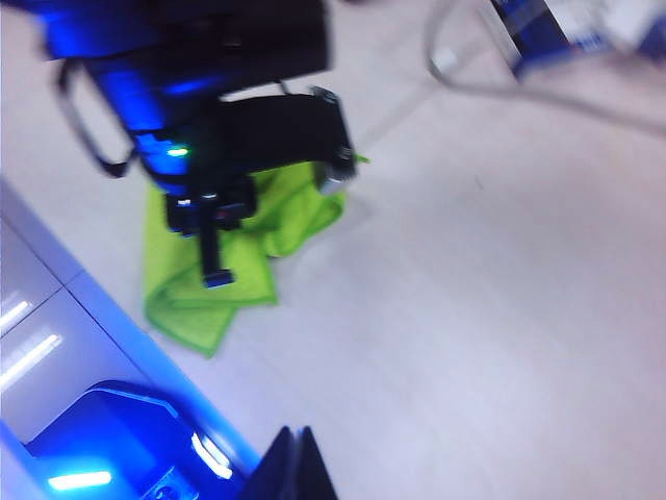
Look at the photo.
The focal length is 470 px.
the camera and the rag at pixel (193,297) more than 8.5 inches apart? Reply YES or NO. YES
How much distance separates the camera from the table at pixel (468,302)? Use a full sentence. From where the picture was taken, the table at pixel (468,302) is about 15.4 inches away.
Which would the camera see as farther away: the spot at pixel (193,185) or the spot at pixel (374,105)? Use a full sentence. In terms of distance to the camera, between the spot at pixel (193,185) and the spot at pixel (374,105) the larger belongs to the spot at pixel (374,105).
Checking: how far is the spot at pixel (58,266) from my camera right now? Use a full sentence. From where the picture was taken, the spot at pixel (58,266) is about 43.3 inches away.
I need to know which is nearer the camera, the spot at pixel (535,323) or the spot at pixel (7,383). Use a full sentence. In the comparison between the spot at pixel (535,323) and the spot at pixel (7,383), the closer to the camera is the spot at pixel (535,323).
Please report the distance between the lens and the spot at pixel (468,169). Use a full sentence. Along the camera's viewing axis, the spot at pixel (468,169) is 16.9 inches out.
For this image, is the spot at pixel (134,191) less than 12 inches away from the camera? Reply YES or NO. NO
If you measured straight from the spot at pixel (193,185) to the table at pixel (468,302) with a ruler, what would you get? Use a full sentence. Measured point to point, the spot at pixel (193,185) and the table at pixel (468,302) are 9.5 inches apart.
